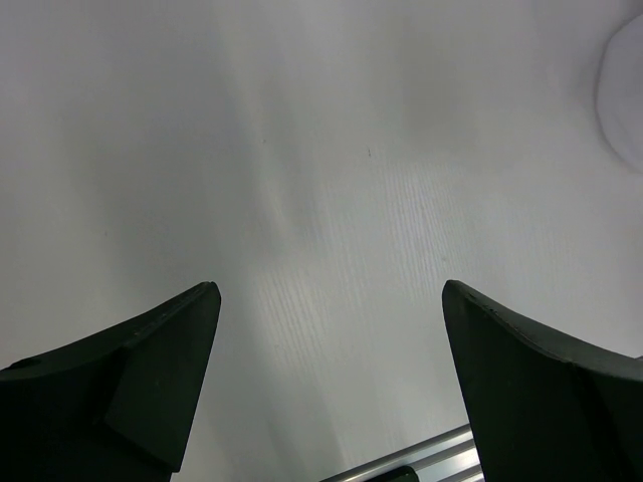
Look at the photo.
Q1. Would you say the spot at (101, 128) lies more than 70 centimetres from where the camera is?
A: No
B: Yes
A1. A

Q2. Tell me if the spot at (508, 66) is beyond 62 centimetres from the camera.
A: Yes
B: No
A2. B

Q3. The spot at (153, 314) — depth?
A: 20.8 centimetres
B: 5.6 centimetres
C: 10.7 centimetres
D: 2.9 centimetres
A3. C

